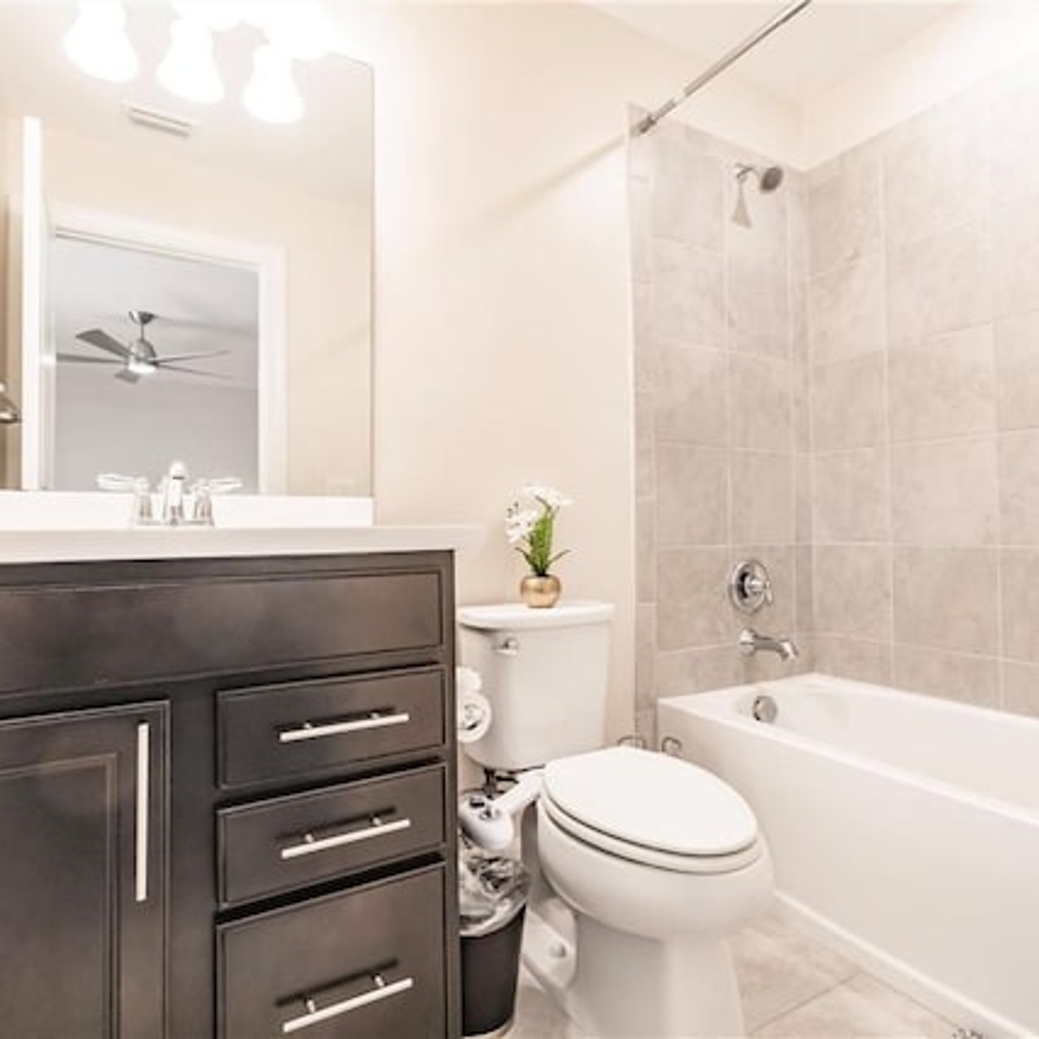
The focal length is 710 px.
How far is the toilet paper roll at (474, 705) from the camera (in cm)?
153.7
